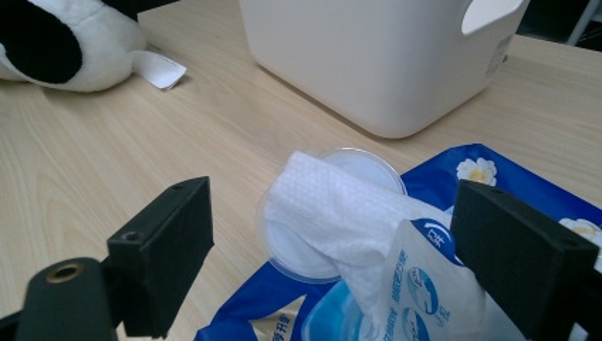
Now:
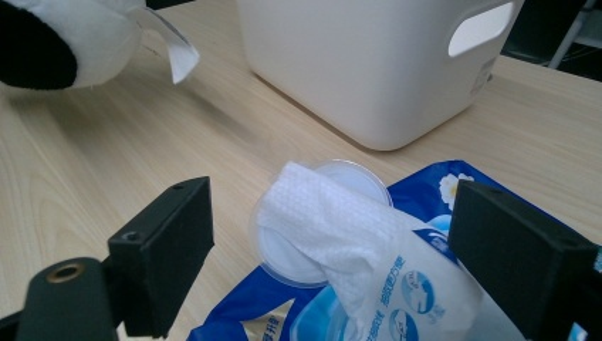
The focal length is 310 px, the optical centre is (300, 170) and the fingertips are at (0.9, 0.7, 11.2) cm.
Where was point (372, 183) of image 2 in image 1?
[384, 172]
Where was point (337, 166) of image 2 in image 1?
[346, 155]
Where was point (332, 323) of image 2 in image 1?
[346, 320]
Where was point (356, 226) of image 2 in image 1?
[368, 217]
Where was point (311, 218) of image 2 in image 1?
[320, 209]
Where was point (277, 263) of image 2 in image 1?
[286, 258]
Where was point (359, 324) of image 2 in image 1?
[375, 321]
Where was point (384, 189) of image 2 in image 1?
[396, 177]
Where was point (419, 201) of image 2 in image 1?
[435, 188]
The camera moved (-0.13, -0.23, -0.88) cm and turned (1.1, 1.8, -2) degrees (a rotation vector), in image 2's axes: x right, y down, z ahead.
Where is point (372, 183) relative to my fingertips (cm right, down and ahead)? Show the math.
Match in image 1: (384, 172)
Lens distortion: small
Without the rotation = (384, 172) rotated by (-1.1, -1.8, 2) degrees = (373, 181)
Shift in y = 181 - 183 = -2 px, too small to triangulate
Depth: about 19.1 cm
Right of the camera = (x - centre x) * depth / focal length = (372 - 300) * 19.1 / 310 = 4.4 cm
Down from the camera = (y - centre y) * depth / focal length = (183 - 170) * 19.1 / 310 = 0.8 cm
Offset = (right, down, depth) - fingertips = (4.4, 0.8, 19.1) - (0.9, 0.7, 11.2) = (3.5, 0.1, 7.9) cm
Would closing now pinch that exact spot? no
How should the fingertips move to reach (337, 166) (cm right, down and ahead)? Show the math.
Match in image 1: (346, 155)
Lens distortion: small
Without the rotation = (346, 155) rotated by (-1.1, -1.8, 2) degrees = (336, 162)
Shift in y = 162 - 166 = -4 px, too small to triangulate
Depth: about 19.7 cm
Right of the camera = (x - centre x) * depth / focal length = (337 - 300) * 19.7 / 310 = 2.4 cm
Down from the camera = (y - centre y) * depth / focal length = (166 - 170) * 19.7 / 310 = -0.3 cm
Offset = (right, down, depth) - fingertips = (2.4, -0.3, 19.7) - (0.9, 0.7, 11.2) = (1.5, -1.0, 8.5) cm
Would closing now pinch that exact spot? no
